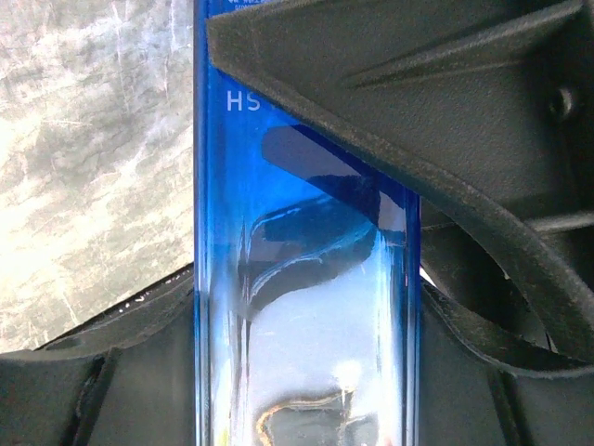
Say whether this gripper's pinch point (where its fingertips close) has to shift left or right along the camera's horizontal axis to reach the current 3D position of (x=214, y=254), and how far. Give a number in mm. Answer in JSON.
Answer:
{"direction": "left", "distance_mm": 28}

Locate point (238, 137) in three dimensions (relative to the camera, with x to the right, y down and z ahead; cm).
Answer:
(-1.4, -2.2, 10.3)

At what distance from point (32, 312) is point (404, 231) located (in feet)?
0.769

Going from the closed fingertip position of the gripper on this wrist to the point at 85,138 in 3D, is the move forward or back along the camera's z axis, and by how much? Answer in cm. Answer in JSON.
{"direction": "forward", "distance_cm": 6.6}

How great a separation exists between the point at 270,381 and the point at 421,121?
0.238 ft

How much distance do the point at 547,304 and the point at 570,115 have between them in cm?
3.8

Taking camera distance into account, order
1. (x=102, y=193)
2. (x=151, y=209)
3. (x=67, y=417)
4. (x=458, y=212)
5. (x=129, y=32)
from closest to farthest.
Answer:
(x=67, y=417) < (x=458, y=212) < (x=129, y=32) < (x=102, y=193) < (x=151, y=209)

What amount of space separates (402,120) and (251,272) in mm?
52

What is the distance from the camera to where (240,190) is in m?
0.103

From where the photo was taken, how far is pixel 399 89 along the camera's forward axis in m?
0.085

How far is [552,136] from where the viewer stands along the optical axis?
78 mm

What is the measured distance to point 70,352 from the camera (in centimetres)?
6.7

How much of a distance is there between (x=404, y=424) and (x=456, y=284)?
0.212 feet

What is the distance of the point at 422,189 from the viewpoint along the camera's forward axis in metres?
0.083

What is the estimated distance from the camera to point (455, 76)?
8.3 centimetres

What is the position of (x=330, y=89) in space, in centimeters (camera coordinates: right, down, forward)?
(0.8, -2.9, 8.8)

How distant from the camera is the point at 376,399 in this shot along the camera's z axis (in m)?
0.100

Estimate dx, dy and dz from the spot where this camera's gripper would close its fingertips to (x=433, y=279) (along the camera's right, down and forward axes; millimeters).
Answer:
(45, 3, 2)

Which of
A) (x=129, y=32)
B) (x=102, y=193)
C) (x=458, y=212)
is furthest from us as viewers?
(x=102, y=193)

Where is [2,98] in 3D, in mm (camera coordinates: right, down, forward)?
(-127, -54, 184)

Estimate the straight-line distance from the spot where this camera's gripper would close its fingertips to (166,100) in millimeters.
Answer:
147

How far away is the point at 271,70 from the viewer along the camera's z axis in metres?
0.091

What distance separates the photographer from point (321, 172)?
102 millimetres

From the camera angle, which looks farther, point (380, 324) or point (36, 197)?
point (36, 197)

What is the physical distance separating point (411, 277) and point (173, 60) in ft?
0.614

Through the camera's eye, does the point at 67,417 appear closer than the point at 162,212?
Yes

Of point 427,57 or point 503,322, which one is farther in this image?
point 503,322
